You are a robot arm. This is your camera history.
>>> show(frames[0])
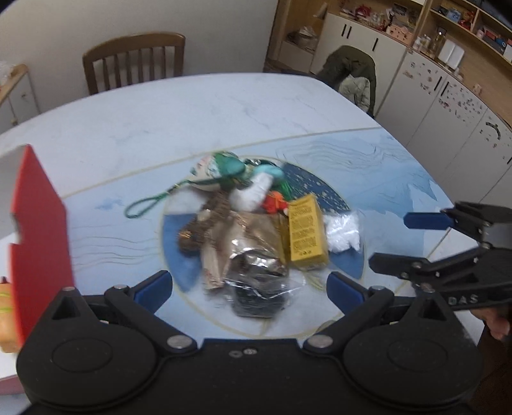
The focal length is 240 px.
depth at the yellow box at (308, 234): 22.6 cm
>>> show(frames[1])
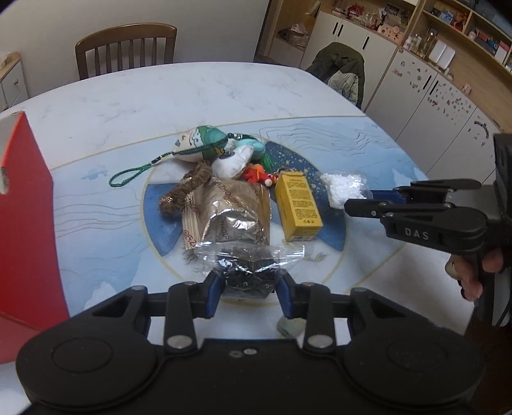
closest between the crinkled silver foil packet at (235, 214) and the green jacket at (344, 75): The crinkled silver foil packet
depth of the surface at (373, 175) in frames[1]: 35.9 cm
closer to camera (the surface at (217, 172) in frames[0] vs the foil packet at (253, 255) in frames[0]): The foil packet at (253, 255) in frames[0]
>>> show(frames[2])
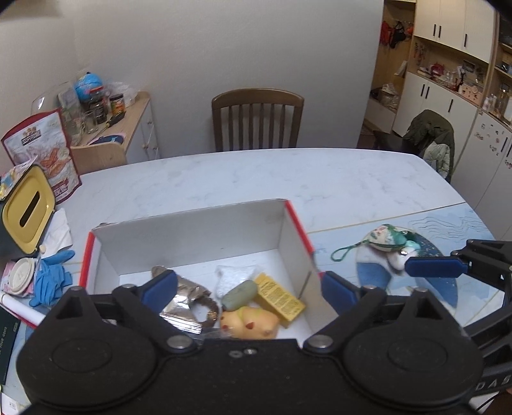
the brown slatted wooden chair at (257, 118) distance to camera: 111.7 cm
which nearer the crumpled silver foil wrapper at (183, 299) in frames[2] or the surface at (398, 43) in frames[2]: The crumpled silver foil wrapper at (183, 299) in frames[2]
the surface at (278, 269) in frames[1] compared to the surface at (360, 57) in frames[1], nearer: The surface at (278, 269) in frames[1]
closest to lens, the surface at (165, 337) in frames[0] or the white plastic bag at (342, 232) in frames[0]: The surface at (165, 337) in frames[0]
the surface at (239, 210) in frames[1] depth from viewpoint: 20.8 cm
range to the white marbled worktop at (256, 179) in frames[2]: 52.6 cm
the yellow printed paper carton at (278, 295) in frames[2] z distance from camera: 29.3 cm
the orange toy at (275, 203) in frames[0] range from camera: 26.7 cm
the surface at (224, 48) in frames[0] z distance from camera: 99.5 cm
